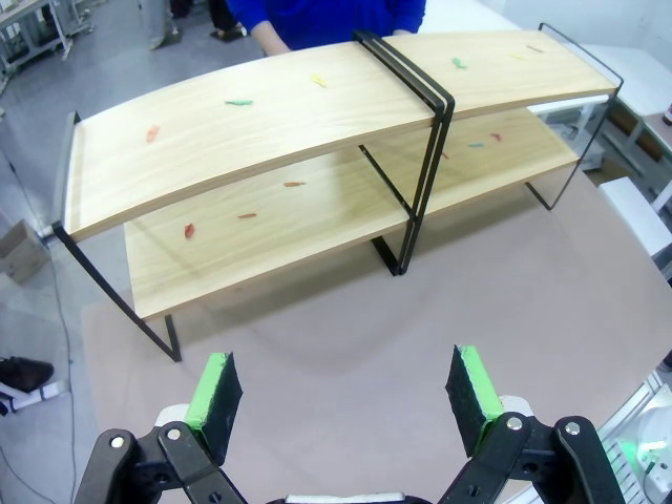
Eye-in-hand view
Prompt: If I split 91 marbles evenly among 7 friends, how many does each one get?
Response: Each friend gets 13 marbles.

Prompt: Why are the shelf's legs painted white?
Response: They're black, not white.

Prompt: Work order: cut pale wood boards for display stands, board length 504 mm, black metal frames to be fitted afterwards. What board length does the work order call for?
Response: The work order calls for a board length of 504 mm.

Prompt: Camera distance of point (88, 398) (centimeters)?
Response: 118.1

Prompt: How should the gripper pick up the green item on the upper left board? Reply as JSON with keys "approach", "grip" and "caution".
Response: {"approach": "from above", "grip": "gentle pinch across its narrow side", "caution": "avoid pressing hard on the board"}

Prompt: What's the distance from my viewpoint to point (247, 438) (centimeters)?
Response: 52.1

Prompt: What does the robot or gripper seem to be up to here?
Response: Possibly picking small colourful items off shelves.

